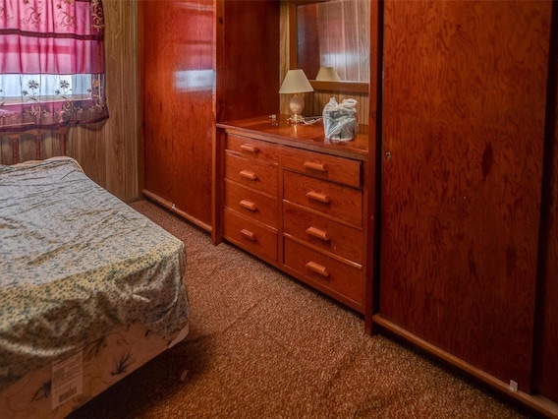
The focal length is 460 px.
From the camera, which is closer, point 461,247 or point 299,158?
point 461,247

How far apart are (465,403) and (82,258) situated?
1434 mm

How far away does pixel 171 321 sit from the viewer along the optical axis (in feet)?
5.44

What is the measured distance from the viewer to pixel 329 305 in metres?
2.32

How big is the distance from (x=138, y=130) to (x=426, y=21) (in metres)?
2.80

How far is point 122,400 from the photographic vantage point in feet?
5.43

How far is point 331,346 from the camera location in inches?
78.1

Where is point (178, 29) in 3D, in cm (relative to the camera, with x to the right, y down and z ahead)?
(-70, -125, 322)

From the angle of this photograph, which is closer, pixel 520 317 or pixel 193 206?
pixel 520 317

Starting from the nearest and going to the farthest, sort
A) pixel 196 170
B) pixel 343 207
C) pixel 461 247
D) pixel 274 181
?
pixel 461 247, pixel 343 207, pixel 274 181, pixel 196 170

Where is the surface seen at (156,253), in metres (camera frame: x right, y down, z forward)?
(-0.43, 0.15, 1.64)

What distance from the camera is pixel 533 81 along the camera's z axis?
1.36 meters

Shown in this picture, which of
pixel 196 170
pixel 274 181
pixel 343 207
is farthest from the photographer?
pixel 196 170

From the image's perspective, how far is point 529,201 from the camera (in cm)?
143

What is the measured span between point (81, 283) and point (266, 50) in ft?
6.89

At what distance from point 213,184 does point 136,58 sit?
149cm

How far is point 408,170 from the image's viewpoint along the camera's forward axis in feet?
5.81

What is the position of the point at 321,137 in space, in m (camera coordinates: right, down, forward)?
(0.21, -0.36, 2.32)

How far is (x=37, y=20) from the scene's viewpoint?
3087 millimetres

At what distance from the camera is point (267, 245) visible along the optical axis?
2.65 metres

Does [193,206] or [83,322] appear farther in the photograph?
[193,206]

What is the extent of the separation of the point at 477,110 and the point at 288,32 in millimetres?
1790

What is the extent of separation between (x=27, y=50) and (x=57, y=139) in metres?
0.63
